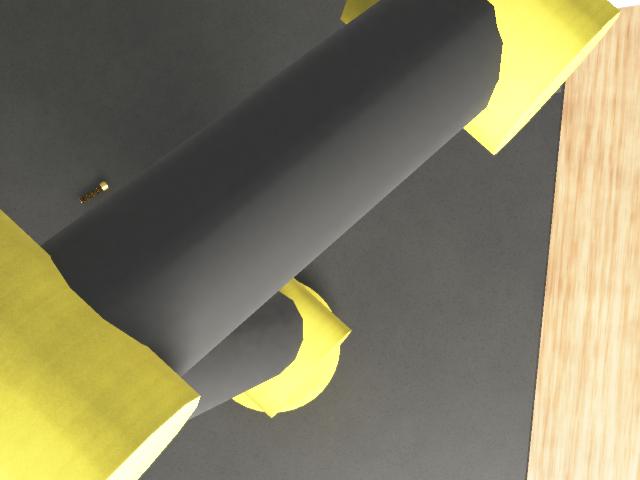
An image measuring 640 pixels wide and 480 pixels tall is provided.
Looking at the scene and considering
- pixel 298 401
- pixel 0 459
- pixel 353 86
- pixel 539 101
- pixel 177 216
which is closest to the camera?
pixel 0 459

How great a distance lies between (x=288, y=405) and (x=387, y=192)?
65.9 centimetres

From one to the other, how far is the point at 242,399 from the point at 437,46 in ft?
2.207

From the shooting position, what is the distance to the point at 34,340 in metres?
0.446

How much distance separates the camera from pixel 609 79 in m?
2.028

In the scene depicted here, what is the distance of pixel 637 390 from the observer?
1.968 m

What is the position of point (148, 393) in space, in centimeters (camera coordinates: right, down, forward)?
(-5.5, 4.9, 45.5)

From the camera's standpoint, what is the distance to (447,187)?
129.0cm

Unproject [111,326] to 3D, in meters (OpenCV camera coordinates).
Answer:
(-0.069, 0.029, 0.472)

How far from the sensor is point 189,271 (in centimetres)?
49.9

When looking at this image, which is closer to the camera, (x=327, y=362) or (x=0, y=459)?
(x=0, y=459)

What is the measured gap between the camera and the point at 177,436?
1261 millimetres

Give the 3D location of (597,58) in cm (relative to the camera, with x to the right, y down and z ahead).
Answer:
(39.7, -25.9, 203.3)

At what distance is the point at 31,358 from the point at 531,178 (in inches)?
35.35

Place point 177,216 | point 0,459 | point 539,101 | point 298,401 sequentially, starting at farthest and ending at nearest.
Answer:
1. point 298,401
2. point 539,101
3. point 177,216
4. point 0,459

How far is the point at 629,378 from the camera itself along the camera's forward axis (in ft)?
6.463

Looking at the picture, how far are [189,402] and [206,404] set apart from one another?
0.248 metres

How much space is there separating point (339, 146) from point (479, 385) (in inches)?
29.15

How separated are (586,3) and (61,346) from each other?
1.027 feet

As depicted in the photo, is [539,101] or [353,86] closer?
[353,86]

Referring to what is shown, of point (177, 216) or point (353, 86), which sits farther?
point (353, 86)

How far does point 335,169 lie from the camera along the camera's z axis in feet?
1.815

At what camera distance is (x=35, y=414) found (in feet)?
1.432
